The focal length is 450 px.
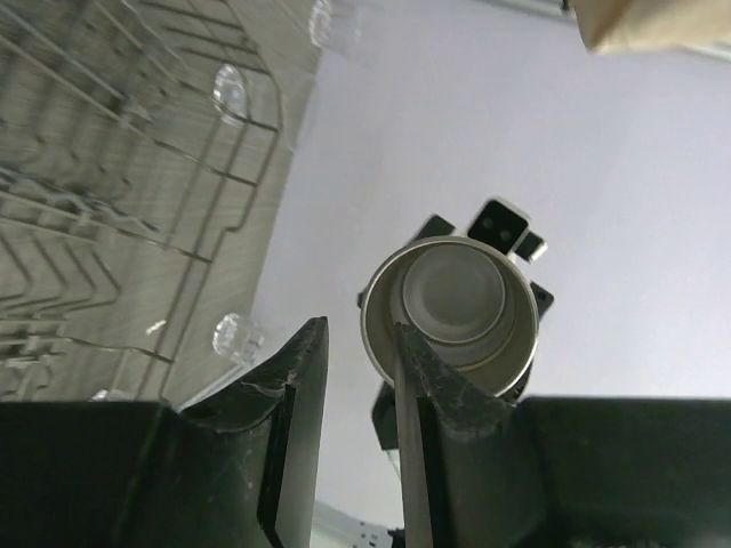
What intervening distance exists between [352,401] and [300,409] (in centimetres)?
79.4

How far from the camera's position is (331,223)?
80.4cm

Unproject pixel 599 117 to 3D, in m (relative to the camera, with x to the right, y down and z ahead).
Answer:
(0.367, -0.250, 0.697)

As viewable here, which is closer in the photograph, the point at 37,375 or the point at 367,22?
the point at 37,375

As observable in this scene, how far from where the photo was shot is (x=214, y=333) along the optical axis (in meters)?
0.677

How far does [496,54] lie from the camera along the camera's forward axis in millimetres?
714

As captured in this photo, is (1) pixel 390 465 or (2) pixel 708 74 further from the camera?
(1) pixel 390 465

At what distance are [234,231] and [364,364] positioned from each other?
1.165ft

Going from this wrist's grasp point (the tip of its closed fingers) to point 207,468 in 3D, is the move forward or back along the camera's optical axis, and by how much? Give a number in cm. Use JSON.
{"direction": "back", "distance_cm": 10.6}

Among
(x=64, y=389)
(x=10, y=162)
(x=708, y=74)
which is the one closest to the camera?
(x=10, y=162)

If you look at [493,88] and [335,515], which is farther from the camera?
[493,88]

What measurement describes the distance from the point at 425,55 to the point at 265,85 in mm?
305

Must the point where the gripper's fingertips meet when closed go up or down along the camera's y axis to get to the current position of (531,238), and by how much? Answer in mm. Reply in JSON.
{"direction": "up", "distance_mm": 50}

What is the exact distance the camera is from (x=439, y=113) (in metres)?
0.742

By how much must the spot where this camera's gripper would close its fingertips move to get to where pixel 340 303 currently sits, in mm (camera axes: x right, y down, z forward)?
(-43, 34, 674)

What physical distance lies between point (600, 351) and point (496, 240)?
48.1 cm

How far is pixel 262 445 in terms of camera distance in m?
0.051

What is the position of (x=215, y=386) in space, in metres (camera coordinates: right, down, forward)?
(-0.253, 0.186, 0.749)

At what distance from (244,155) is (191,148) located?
12.3cm

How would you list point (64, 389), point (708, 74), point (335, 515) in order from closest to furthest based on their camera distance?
point (64, 389) < point (335, 515) < point (708, 74)

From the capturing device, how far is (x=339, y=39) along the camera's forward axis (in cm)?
65.2

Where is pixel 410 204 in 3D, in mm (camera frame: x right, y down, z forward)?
(77, -122, 773)

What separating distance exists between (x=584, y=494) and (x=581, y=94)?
0.801m

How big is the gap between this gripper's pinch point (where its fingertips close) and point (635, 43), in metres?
0.155

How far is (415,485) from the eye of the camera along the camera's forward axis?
8.0 cm

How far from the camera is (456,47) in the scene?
2.373 feet

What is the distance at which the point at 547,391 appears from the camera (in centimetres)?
76.9
